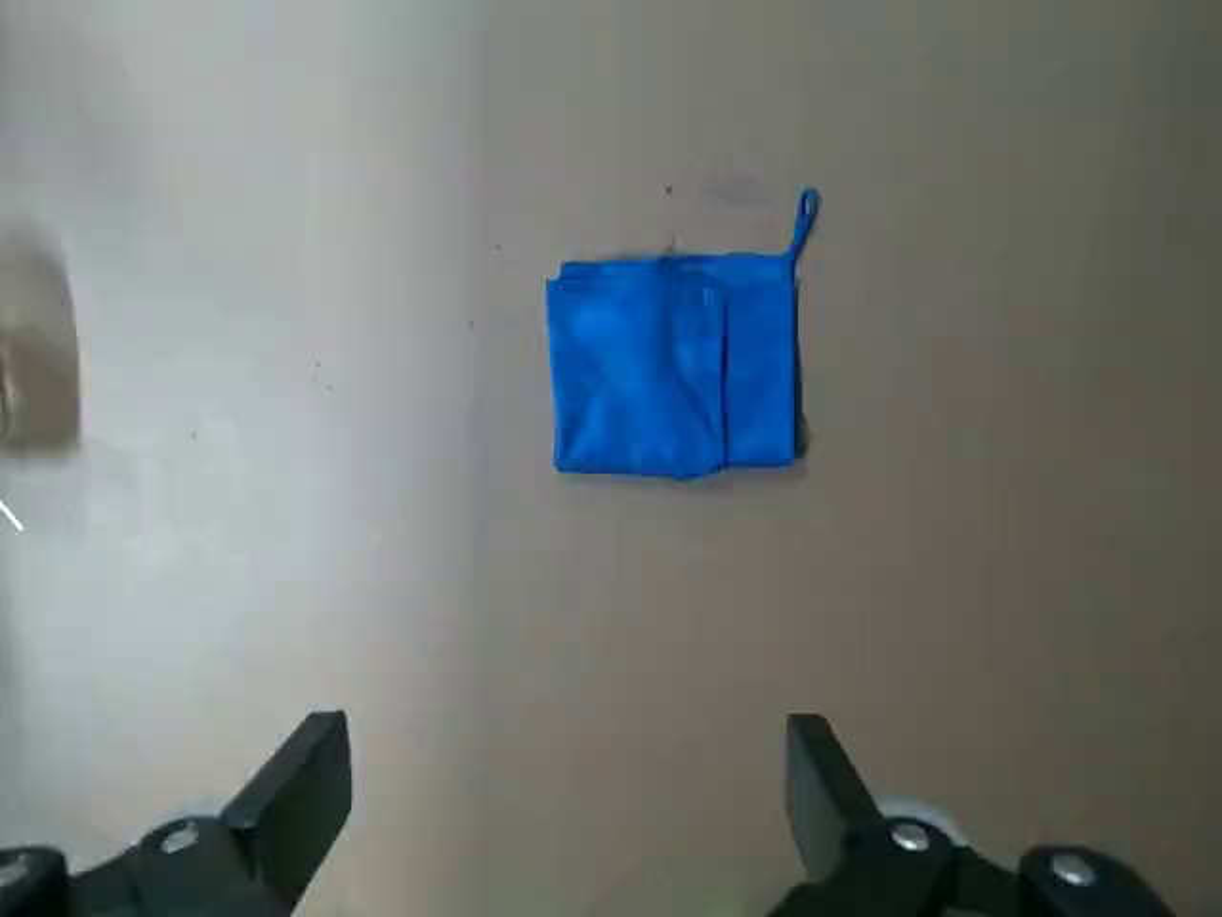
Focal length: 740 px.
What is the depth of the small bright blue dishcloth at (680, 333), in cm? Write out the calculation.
Physical size ≈ 17.0 cm
Edge pixels: (548, 333), (797, 333)
Apparent size = 797 - 548 = 249 px
Distance from the camera = focal length × physical size / apparent size = 740 × 17.0 / 249 = 50.5 cm
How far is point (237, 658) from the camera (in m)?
0.57
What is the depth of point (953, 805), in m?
0.57
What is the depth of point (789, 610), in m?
0.55
